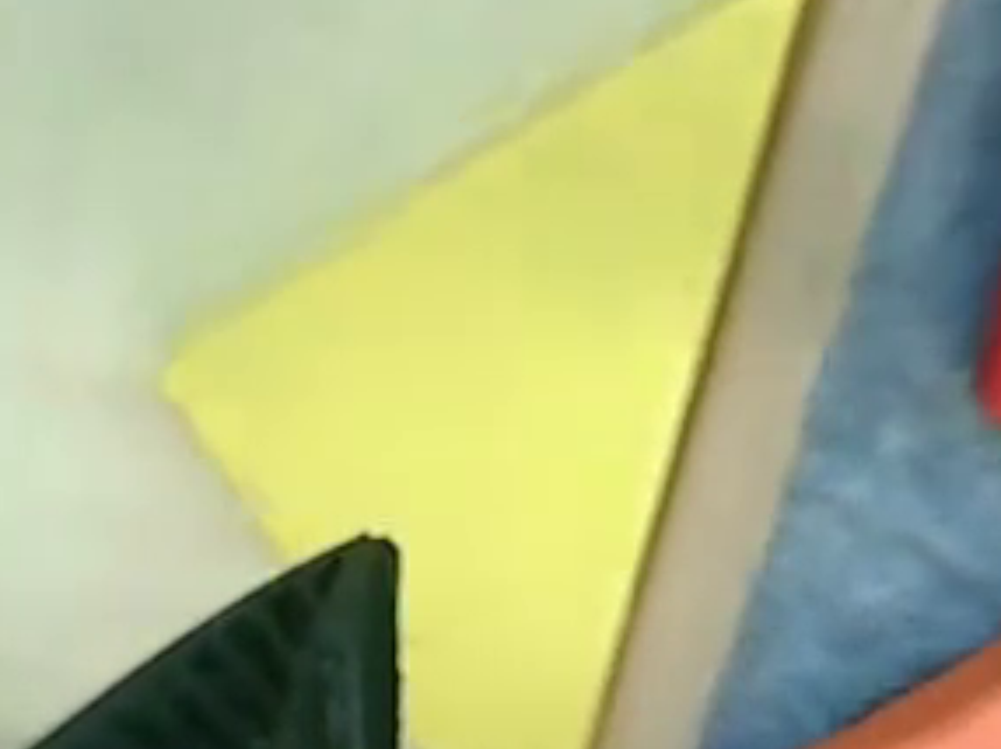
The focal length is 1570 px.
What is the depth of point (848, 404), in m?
0.154
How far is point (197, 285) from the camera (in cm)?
15.0
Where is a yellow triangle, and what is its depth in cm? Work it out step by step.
Pixel: (470, 386)
Endpoints: (251, 308), (681, 433)
Size in pixels = √((681 - 251)² + (433 - 308)²) = 448 px
True size ≈ 4.1 cm
Depth = focal length · true size / size in pixels = 1570 · 4.1 / 448 = 14.4 cm
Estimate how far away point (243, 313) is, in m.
0.144
